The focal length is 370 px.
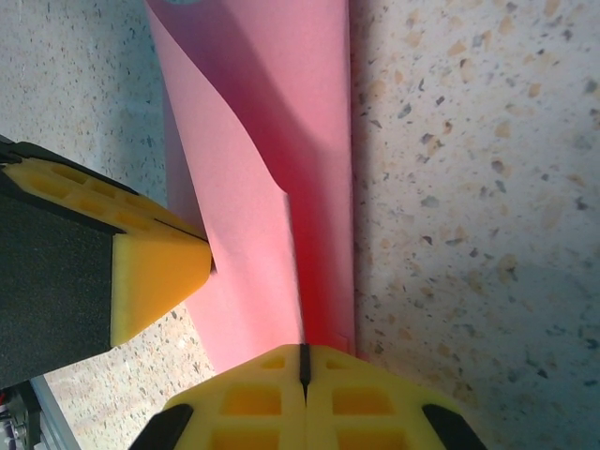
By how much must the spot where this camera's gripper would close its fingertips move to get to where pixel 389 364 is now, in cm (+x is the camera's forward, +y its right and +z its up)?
(-0.3, 2.0, 0.1)

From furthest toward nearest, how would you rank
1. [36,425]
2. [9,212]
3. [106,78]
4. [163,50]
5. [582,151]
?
[36,425], [106,78], [163,50], [9,212], [582,151]

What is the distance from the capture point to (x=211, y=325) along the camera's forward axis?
0.136 meters

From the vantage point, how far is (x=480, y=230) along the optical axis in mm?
73

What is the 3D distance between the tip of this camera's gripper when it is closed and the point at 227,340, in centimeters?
4.8

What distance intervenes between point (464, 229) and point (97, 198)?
4.01 inches

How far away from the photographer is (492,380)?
7.5 centimetres

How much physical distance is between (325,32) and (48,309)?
9.8 centimetres

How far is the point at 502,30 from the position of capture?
0.217 ft

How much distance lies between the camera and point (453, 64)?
72mm

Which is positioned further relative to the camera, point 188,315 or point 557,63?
point 188,315

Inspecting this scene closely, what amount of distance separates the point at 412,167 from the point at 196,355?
0.117 m

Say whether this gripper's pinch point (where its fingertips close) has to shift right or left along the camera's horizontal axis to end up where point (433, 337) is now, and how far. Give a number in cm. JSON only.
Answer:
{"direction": "right", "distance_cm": 2.8}

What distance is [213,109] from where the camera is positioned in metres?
0.113

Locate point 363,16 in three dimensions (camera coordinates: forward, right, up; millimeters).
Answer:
(83, 14, 49)

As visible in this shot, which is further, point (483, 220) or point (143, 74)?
point (143, 74)

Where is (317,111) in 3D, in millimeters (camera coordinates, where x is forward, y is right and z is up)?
(90, 4, 29)

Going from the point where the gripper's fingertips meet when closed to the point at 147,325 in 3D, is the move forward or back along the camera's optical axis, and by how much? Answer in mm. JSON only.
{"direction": "forward", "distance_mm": 18}

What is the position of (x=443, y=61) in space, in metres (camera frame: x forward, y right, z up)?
(0.073, 0.029, 0.034)

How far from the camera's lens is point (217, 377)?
7.2 centimetres

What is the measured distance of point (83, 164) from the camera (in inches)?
8.04

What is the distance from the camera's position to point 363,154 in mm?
88

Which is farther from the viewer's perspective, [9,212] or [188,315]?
[188,315]

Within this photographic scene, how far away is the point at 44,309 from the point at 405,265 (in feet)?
0.300

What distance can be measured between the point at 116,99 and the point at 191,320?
107 mm

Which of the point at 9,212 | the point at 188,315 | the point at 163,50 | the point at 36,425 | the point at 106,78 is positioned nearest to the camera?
the point at 9,212

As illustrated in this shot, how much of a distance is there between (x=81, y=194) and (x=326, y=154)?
0.072m
